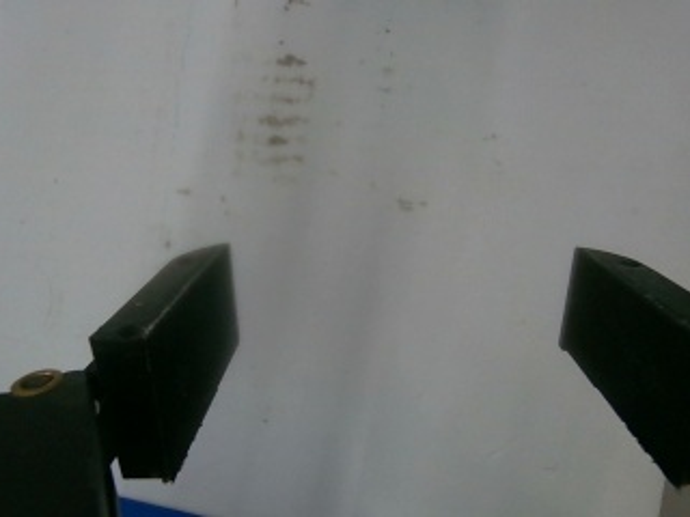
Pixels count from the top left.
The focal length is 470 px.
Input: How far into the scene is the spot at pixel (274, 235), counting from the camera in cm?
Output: 26.4cm
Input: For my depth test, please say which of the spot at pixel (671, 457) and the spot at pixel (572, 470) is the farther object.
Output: the spot at pixel (572, 470)
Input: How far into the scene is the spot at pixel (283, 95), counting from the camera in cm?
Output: 26.3cm
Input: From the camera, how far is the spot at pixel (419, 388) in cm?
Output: 25.7cm
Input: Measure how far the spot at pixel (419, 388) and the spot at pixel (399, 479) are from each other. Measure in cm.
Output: 5.2cm
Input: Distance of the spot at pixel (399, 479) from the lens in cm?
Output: 25.8cm
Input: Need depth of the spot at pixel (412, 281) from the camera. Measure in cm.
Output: 25.7cm
